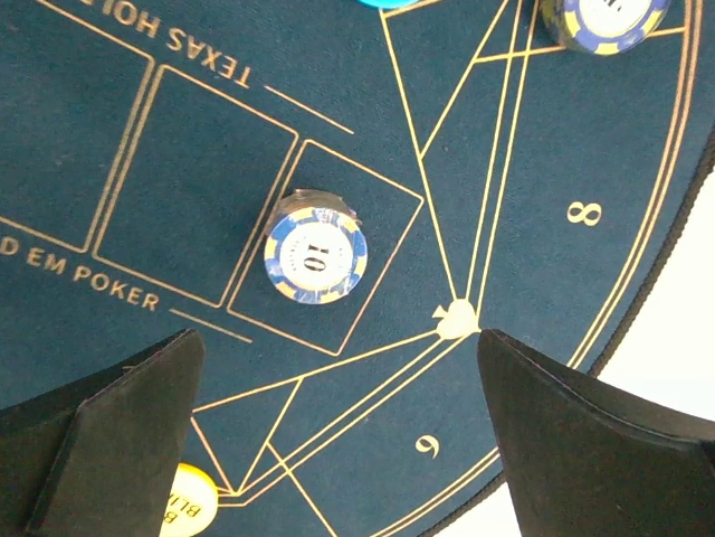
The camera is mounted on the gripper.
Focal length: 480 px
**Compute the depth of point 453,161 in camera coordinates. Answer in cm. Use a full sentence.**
Relative to the camera, point 453,161 sits at a depth of 21.6 cm.

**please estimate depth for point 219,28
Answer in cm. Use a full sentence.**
The z-distance from the camera to point 219,28 is 18.6 cm.

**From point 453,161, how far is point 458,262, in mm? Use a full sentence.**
Between point 453,161 and point 458,262, the distance is 48 mm.

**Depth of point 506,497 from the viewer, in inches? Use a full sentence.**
Point 506,497 is at a depth of 11.6 in.

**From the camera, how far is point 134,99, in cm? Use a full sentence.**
Relative to the camera, point 134,99 sits at a depth of 19.0 cm.

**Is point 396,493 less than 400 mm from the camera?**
yes

